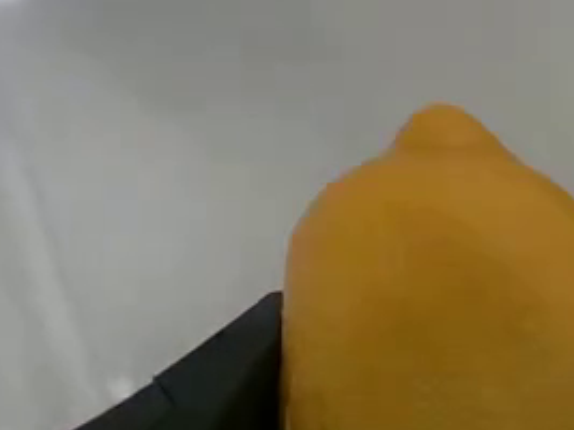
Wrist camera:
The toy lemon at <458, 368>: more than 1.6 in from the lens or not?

yes

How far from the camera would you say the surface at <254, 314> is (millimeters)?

98 mm or so.

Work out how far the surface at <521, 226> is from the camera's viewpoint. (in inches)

I'd estimate 2.9 in.

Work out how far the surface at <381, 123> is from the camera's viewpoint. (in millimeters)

I'd say 230 mm.

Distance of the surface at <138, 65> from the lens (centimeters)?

About 23.1 cm from the camera.

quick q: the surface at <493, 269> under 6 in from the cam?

yes

